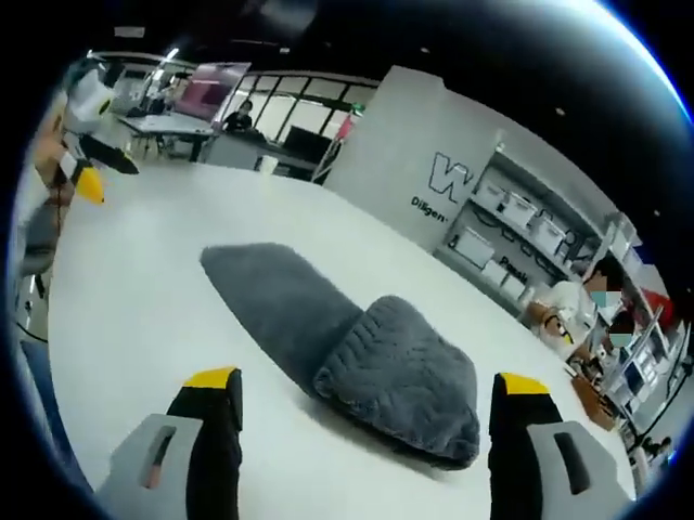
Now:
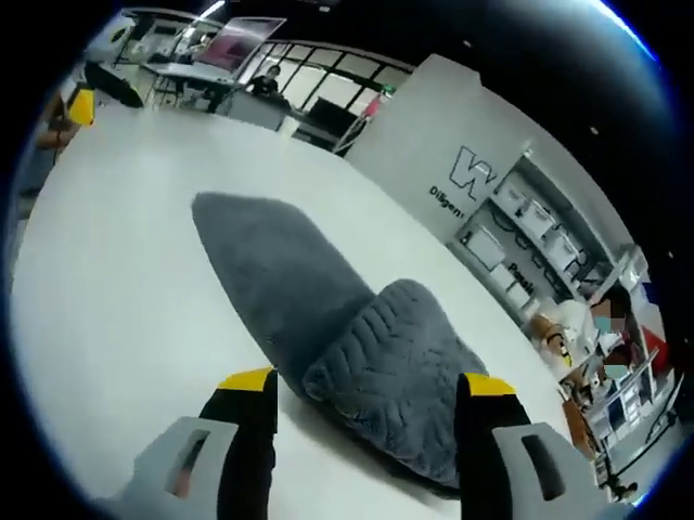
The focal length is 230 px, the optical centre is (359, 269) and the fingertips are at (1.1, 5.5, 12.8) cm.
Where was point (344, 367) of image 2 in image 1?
[342, 368]
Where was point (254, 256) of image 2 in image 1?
[261, 296]
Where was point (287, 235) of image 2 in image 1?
[283, 273]
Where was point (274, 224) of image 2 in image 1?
[271, 266]
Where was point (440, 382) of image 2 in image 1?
[426, 374]
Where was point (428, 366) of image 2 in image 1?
[413, 362]
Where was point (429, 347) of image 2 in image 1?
[413, 346]
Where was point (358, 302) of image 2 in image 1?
[350, 320]
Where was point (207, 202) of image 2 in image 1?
[214, 255]
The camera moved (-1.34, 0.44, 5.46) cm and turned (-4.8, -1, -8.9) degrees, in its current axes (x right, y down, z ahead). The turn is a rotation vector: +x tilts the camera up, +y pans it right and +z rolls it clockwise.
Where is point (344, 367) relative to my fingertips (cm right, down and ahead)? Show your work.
Same point in image 1: (342, 368)
Lens distortion: too large to triangulate
Estimated depth ≈ 13.4 cm
Right of the camera ≈ -0.9 cm
Down from the camera ≈ 6.1 cm
Offset = (right, down, depth) - fingertips = (-0.9, 6.1, 13.4) - (1.1, 5.5, 12.8) = (-2.0, 0.6, 0.6) cm
Between the fingers? maybe
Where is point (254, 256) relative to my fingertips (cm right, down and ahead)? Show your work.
Same point in image 1: (261, 296)
Lens distortion: too large to triangulate
Estimated depth ≈ 20.7 cm
Right of the camera ≈ -10.2 cm
Down from the camera ≈ -1.3 cm
Offset = (right, down, depth) - fingertips = (-10.2, -1.3, 20.7) - (1.1, 5.5, 12.8) = (-11.3, -6.8, 7.9) cm
Between the fingers? no
